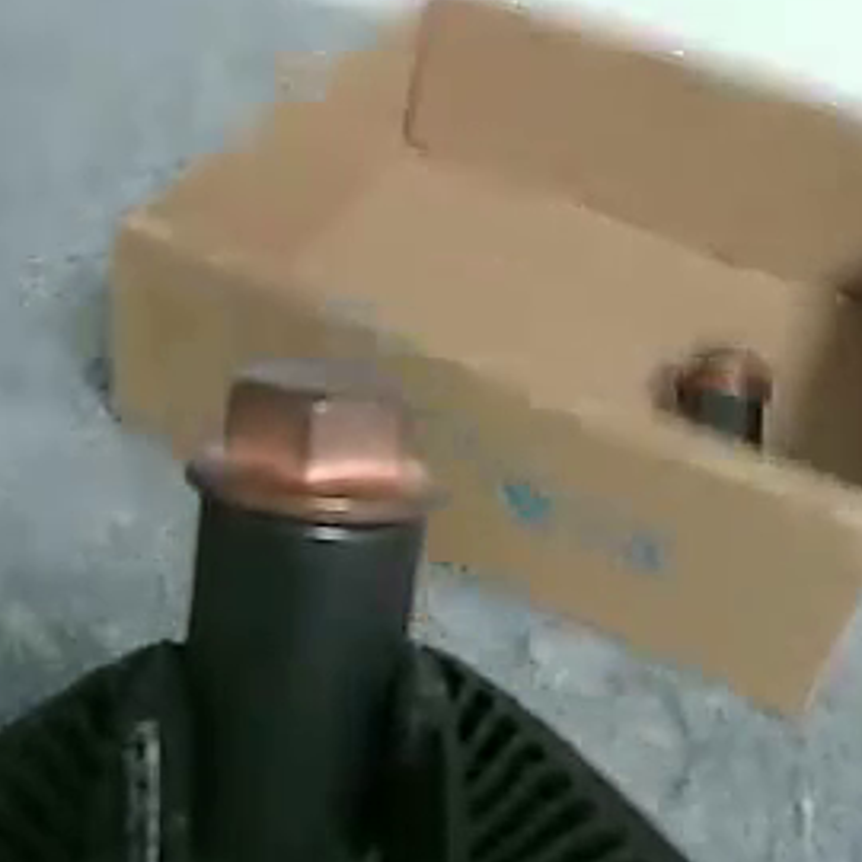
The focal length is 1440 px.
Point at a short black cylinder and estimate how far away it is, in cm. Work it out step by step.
Position in the image: (301, 608)
Edges: (188, 713), (388, 736)
Size in pixels = √((388 - 188)² + (736 - 713)²) = 201 px
Physical size ≈ 1.7 cm
Depth = focal length · physical size / size in pixels = 1440 · 1.7 / 201 = 12.2 cm
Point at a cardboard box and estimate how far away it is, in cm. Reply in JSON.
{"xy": [512, 209], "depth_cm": 38.6}
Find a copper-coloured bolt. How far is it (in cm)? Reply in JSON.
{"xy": [314, 448], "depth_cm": 11.2}
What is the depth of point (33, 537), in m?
0.27
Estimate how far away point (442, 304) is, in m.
0.35
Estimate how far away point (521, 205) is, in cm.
38.8
